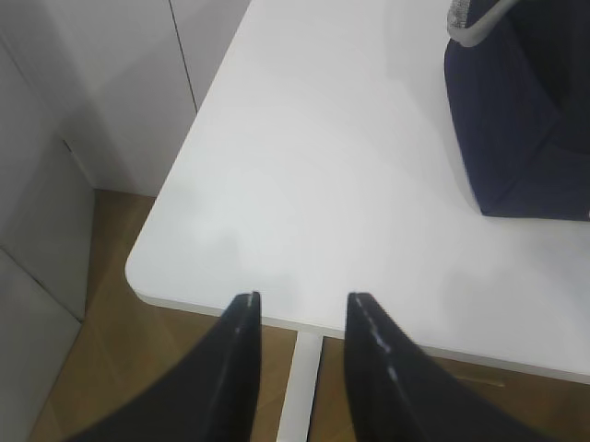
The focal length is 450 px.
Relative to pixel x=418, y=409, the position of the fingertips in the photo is higher.
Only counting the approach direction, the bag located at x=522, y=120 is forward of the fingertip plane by 21.6 cm.
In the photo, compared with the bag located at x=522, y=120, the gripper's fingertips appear lower.
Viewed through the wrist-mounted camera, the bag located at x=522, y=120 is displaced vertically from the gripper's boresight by 1.8 cm up.
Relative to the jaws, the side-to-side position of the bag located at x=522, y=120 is 15.2 cm right.
